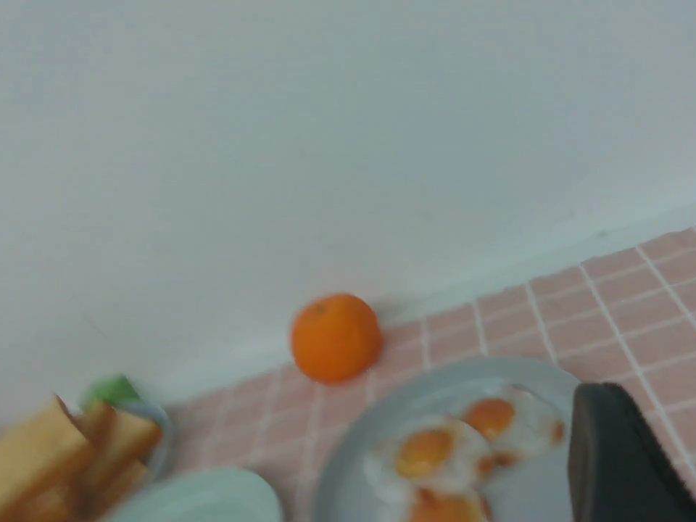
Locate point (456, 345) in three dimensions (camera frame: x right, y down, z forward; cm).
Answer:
(8.7, 6.8, 52.3)

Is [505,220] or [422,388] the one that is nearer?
[422,388]

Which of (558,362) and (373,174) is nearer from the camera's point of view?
(558,362)

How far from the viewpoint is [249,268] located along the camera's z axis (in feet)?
1.984

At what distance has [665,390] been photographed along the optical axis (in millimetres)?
383

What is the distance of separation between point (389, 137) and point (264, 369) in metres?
0.249

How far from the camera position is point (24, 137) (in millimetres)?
559

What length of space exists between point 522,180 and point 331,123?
16.6 cm

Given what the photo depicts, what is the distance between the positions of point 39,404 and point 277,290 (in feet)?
0.926

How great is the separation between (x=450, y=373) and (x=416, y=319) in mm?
121

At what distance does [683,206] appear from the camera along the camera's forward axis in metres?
0.543

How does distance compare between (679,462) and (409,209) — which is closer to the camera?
(679,462)

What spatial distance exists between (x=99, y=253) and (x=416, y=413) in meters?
0.325

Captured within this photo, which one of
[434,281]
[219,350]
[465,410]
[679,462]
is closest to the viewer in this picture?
[679,462]

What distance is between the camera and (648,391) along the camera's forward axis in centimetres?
38.8

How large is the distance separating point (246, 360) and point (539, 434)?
1.092 ft

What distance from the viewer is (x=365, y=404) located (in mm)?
506

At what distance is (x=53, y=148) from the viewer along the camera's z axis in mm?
563

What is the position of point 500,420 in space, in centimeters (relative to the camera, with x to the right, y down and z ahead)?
(9.6, 10.1, 40.6)

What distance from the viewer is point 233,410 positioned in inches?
23.10

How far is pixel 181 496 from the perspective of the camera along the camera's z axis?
49.2cm

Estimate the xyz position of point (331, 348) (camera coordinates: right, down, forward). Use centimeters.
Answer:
(-1.3, 7.0, 52.5)

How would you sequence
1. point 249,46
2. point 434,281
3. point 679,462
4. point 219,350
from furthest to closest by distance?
point 219,350, point 434,281, point 249,46, point 679,462
